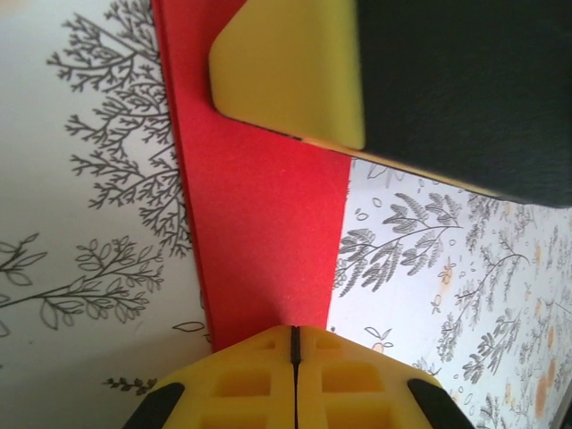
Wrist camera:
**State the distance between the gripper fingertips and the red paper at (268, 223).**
Around 3.3 centimeters to the red paper at (268, 223).

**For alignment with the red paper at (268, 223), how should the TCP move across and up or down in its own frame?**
Move the gripper 0.7 centimeters to the left and 2.8 centimeters up.

